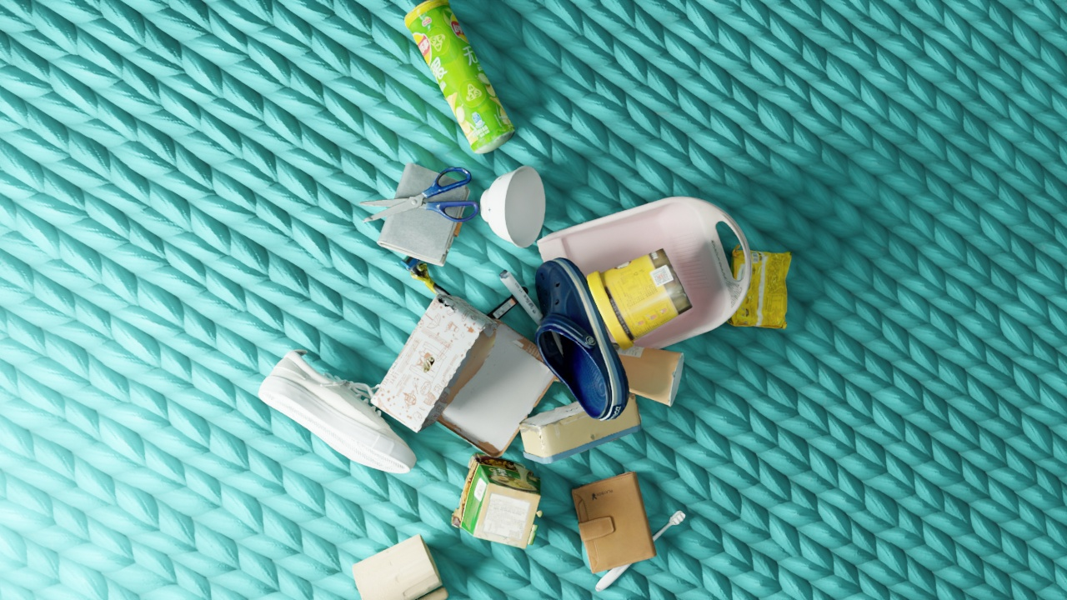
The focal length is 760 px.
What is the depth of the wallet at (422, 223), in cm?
111.7
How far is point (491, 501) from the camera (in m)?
1.049
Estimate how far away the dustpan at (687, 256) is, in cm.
112.2
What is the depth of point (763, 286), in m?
1.180
